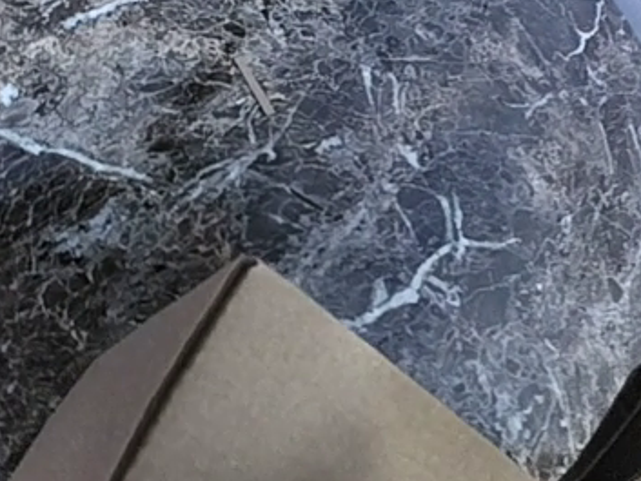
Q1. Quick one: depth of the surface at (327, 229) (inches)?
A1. That's 10.1 in.

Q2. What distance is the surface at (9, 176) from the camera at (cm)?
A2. The depth is 19.5 cm.

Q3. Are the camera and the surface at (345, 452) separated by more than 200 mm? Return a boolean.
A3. false

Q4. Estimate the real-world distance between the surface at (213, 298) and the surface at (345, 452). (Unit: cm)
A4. Somewhere around 3.8 cm.

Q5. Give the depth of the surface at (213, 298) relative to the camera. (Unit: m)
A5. 0.111 m or so.

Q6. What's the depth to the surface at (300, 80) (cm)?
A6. Maybe 27.7 cm.

